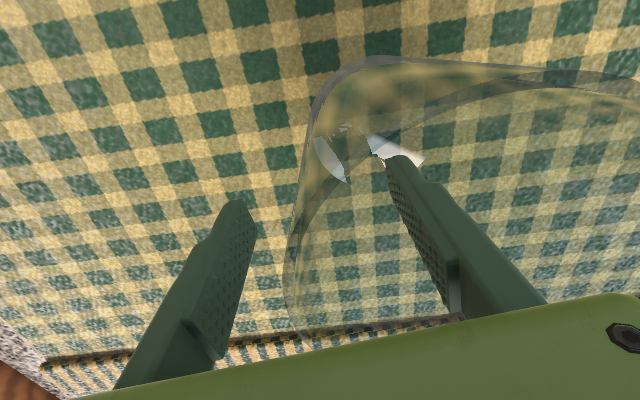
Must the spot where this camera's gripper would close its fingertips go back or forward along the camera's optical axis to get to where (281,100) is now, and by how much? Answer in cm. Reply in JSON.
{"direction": "forward", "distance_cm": 4.6}

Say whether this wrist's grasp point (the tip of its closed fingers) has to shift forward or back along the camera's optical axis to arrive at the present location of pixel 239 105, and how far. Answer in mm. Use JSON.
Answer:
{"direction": "forward", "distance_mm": 47}

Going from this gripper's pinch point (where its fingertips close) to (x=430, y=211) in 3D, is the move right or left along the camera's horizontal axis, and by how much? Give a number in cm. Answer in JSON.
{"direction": "right", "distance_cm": 3.6}

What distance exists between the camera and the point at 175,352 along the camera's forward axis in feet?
0.25

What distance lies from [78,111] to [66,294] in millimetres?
200

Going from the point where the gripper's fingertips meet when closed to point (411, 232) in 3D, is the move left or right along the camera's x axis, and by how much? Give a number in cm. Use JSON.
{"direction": "right", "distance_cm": 3.6}

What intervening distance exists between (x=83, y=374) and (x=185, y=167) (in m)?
0.31

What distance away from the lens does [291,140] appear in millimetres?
207

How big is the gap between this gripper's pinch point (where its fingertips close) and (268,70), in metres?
0.09

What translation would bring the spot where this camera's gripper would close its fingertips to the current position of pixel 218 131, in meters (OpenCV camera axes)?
(-0.072, -0.045, 0.056)

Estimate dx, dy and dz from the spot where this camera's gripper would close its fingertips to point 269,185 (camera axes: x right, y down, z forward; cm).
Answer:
(-3.9, -0.7, 7.9)

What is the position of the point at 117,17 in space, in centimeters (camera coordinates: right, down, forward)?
(-12.0, -10.9, 16.6)

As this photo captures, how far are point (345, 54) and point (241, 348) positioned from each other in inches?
12.26

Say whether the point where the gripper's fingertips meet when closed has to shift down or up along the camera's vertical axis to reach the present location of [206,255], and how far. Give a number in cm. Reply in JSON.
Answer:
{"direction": "down", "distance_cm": 2.5}

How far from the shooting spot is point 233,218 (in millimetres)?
124

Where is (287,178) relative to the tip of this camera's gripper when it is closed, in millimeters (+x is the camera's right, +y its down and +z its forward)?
(-24, -13, 76)

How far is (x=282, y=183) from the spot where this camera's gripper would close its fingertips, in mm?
84

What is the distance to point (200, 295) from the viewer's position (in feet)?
0.29

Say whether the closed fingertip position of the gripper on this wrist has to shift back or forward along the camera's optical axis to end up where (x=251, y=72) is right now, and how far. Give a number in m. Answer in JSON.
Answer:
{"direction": "forward", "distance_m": 0.037}

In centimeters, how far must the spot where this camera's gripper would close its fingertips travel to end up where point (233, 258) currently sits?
5.4
